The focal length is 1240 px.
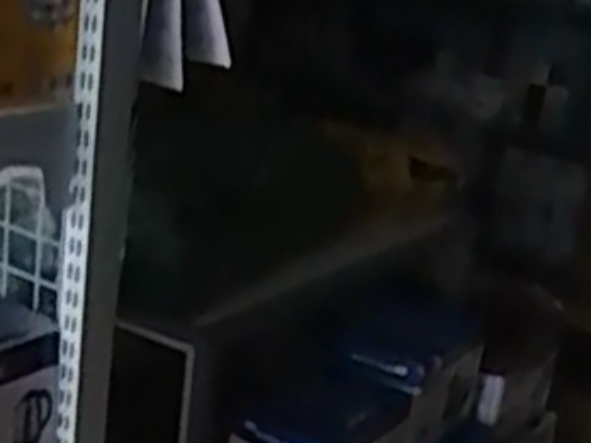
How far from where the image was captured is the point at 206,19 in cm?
138.3

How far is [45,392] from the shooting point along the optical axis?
138.7cm

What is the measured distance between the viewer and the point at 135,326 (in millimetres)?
1954

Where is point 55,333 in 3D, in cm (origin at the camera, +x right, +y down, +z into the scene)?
(-27.2, 12.7, 139.8)

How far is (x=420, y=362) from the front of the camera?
2.10m

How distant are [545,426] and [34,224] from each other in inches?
59.24

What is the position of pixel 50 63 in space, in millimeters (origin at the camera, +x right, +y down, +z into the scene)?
(-259, -166, 1313)

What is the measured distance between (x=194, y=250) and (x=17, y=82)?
0.59 m

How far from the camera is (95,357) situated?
1.39 meters

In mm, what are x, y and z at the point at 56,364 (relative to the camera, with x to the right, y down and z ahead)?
(-270, 161, 1393)

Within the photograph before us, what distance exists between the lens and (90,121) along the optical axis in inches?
52.77

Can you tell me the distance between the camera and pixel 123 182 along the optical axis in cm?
137.1

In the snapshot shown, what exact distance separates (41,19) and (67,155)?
0.15 meters

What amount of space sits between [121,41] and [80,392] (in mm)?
398

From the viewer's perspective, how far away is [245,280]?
1.78 m

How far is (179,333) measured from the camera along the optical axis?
191.3cm

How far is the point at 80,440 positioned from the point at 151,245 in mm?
496

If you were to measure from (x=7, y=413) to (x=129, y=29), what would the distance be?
44.2 cm
